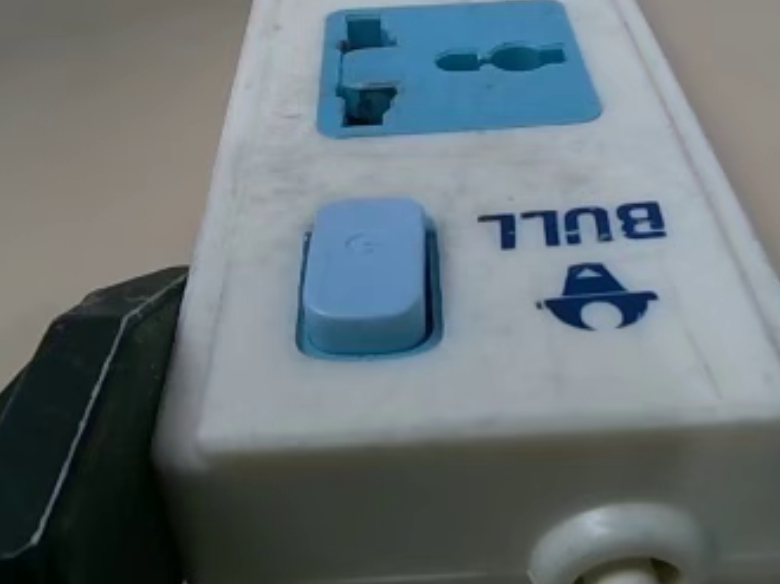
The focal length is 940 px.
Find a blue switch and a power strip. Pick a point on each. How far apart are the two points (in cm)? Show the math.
Blue switch: pixel (367, 282), depth ≈ 8.1 cm
Power strip: pixel (492, 362), depth ≈ 7.7 cm
Difference in the image plane ≈ 1.2 cm
Depth difference = 8.1 − 7.7 = 0.4 cm
Straight-line distance = √(difference in the image plane² + depth difference²) = √(1.2² + 0.4²) = 1.3 cm
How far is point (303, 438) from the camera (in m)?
0.072
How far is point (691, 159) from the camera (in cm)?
10.0
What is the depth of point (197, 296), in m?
0.086
